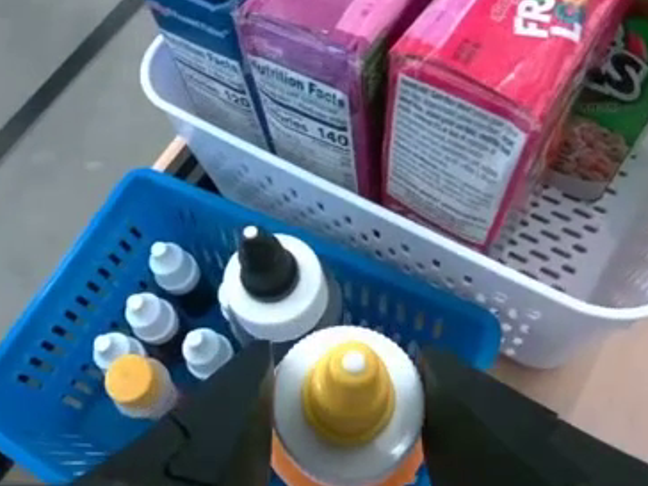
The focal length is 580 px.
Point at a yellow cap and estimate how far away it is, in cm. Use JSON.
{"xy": [348, 387], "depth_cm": 8.7}
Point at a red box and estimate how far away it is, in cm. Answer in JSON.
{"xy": [494, 54], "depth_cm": 13.8}
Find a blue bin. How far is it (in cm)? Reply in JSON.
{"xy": [40, 410], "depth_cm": 21.6}
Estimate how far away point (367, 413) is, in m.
0.09
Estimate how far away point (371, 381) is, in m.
0.09
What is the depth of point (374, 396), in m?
0.09
